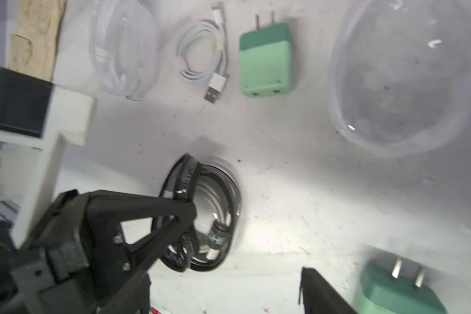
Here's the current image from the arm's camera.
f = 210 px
Query: My fingers vs the mint green adapter: how far apart, left to right (millimeters)? No need to be exact.
Result: From here, 115 millimetres right.
Query: In the image seen by the wrist camera, must the arm shift upward or downward to aim at the mint green adapter?
Result: Move down in the image.
Query: The mint green adapter — how far ahead of the fingertips along the approach axis (millimeters)? No need to be exact.
Result: 22 millimetres.
